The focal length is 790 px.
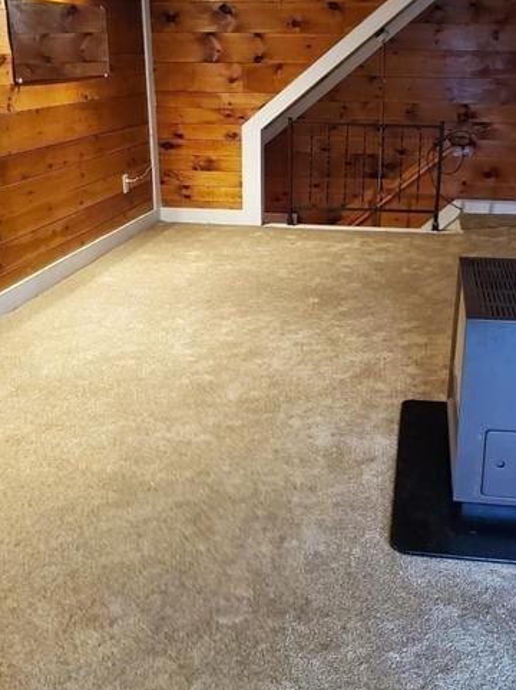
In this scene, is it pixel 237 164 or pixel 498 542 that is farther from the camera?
pixel 237 164

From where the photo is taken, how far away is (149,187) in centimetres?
607

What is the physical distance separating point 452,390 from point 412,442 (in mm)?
252

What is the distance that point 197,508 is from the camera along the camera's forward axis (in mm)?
2274

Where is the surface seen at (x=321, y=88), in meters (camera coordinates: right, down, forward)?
(0.54, -2.14, 6.66)

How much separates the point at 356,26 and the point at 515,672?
15.9ft

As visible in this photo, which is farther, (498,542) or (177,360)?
(177,360)

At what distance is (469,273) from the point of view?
2.33 meters

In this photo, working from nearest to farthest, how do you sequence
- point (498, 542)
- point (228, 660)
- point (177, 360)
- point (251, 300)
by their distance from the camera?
point (228, 660), point (498, 542), point (177, 360), point (251, 300)

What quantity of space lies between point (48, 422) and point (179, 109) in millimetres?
3781

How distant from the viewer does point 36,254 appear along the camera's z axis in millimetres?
4365

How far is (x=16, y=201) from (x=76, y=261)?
0.77m

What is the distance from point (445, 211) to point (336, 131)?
1.26 meters

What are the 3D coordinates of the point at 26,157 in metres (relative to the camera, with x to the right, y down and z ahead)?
(-1.17, -0.95, 4.17)

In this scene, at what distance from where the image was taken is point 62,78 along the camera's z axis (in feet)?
14.7

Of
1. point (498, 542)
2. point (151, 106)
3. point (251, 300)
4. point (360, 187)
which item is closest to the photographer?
point (498, 542)

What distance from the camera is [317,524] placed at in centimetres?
216

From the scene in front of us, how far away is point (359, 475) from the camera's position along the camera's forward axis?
95.1 inches

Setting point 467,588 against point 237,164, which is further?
point 237,164

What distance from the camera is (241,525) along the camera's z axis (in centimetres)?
218

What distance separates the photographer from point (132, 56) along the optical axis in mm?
5597

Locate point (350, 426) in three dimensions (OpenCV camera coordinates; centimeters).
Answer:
(32, 29, 274)

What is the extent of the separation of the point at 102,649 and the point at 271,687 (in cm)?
39
